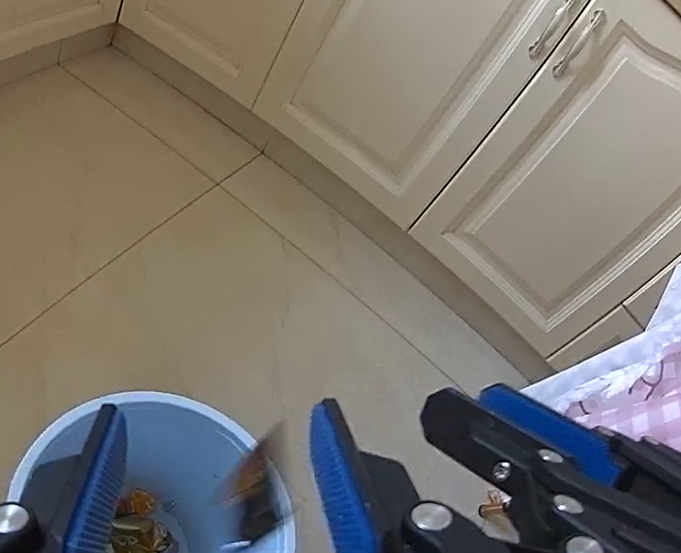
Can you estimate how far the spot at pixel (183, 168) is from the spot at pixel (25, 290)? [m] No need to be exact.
0.42 m
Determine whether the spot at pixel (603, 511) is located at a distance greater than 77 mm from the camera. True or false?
true
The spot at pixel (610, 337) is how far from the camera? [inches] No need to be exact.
38 in
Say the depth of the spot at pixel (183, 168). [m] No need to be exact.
0.99 m
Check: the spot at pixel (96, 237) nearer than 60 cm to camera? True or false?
false
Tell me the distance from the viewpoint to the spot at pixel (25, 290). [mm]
682 mm
